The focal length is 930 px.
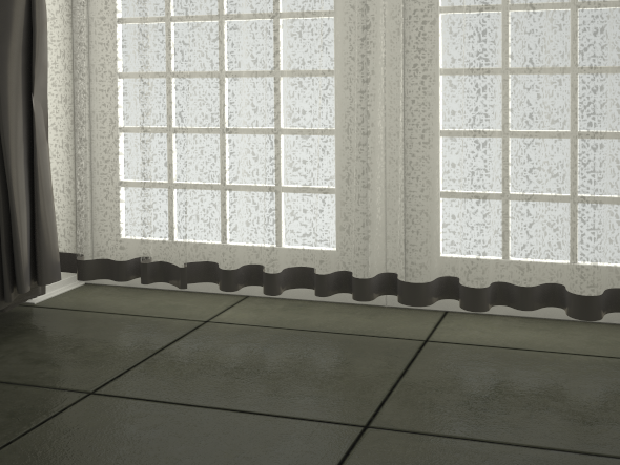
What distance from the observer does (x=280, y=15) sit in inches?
88.9

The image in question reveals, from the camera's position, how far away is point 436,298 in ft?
7.59

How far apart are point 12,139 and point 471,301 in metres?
1.19

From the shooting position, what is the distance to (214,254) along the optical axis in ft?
8.18

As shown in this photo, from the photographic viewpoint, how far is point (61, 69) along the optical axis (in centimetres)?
257

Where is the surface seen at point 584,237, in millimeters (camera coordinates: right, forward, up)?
(612, 2108, -9)

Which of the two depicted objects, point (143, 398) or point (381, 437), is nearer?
point (381, 437)

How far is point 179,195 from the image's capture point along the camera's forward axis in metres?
2.43

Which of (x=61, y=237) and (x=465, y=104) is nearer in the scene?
(x=465, y=104)

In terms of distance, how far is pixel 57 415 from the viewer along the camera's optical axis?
1842 mm

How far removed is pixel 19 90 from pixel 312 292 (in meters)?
1.00

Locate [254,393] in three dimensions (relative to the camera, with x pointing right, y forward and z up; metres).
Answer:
(-0.11, 1.96, -0.33)

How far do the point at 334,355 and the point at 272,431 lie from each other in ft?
1.58

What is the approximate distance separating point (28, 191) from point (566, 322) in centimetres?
143

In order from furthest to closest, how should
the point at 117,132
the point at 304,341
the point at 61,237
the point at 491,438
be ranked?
1. the point at 61,237
2. the point at 117,132
3. the point at 304,341
4. the point at 491,438

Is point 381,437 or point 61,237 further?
point 61,237

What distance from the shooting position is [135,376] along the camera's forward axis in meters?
2.07

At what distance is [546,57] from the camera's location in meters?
2.14

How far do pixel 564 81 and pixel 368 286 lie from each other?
0.68 m

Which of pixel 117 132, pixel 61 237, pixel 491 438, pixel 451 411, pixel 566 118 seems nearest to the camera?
pixel 491 438

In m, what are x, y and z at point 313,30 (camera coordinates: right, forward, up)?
(0.01, 2.33, 0.51)

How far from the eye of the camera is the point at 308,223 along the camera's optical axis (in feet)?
7.95

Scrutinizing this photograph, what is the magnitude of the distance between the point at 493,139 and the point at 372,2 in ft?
1.42
